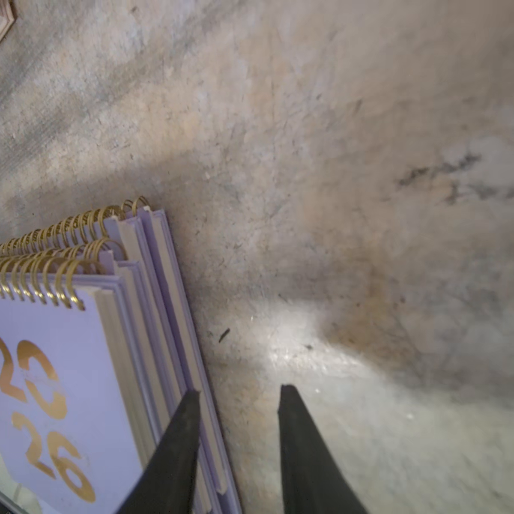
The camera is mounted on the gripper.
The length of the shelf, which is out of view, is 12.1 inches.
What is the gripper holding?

Nothing

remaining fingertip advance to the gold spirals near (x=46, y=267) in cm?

about 4.0 centimetres

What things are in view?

Lavender spiral planners, gripper fingers, a mottled surface

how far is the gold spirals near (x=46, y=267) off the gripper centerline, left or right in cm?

left: 7.8 centimetres

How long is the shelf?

The shelf is 12.1 inches long.

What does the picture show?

A stack of lavender spiral-bound planners with gold rings lies on a mottled, worn surface, with dark gripper fingers at the bottom edge.

